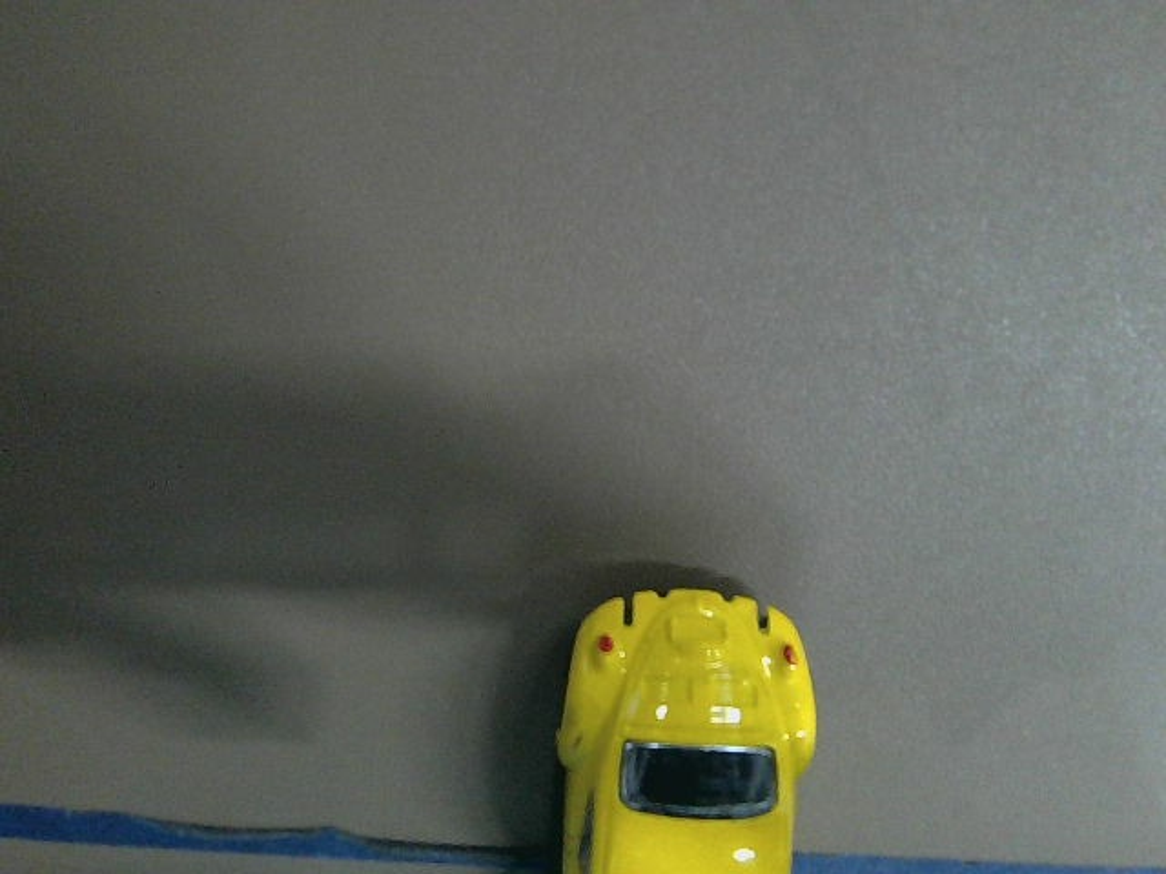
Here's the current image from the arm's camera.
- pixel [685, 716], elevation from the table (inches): 1.2
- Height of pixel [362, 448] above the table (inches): 0.0
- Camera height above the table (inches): 5.6
